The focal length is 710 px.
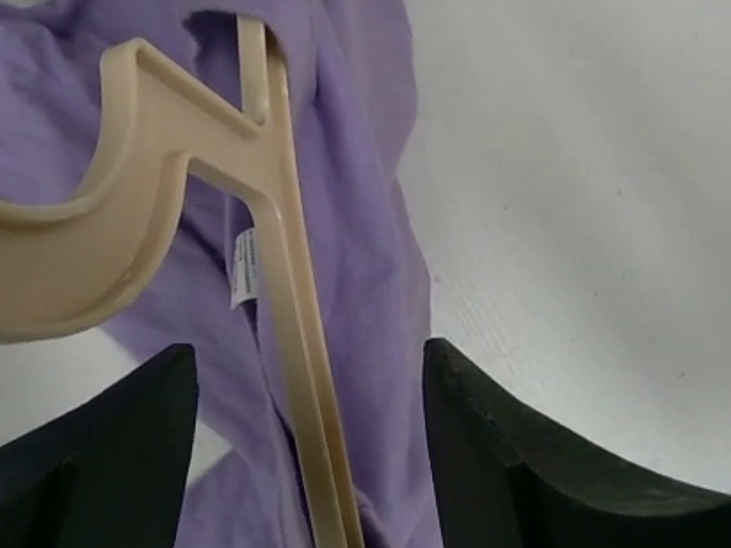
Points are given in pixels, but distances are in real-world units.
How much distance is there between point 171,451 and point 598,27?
355 millimetres

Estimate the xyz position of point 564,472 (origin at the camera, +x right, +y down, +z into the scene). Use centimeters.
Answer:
(2.2, 2.2, 8.0)

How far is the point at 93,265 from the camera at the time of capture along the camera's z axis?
10.3 centimetres

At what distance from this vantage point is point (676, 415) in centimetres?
36.4

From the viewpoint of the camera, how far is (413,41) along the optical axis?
0.376 metres

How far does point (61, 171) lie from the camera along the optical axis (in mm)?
311

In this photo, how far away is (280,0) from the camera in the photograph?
16.7 centimetres

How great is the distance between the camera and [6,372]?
0.321 metres

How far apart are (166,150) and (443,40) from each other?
0.287 m

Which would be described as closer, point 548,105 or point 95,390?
point 95,390

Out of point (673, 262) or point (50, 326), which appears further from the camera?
point (673, 262)

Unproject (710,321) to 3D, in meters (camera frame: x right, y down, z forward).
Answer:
(0.180, 0.025, 0.375)

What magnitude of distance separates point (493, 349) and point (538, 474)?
0.281 meters

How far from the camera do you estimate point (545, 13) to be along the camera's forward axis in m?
0.390

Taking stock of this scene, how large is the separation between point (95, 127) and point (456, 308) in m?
0.195

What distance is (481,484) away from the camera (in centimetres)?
9.4

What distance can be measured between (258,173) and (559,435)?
0.279 feet

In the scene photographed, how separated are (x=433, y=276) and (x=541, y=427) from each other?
0.859ft

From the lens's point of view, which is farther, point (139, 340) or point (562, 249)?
point (562, 249)

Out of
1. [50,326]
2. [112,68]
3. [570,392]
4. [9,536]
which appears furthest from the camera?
[570,392]

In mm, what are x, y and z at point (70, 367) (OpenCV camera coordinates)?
(-140, 44, 326)

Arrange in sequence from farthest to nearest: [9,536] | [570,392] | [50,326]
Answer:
[570,392] → [50,326] → [9,536]

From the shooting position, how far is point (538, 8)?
0.389 metres
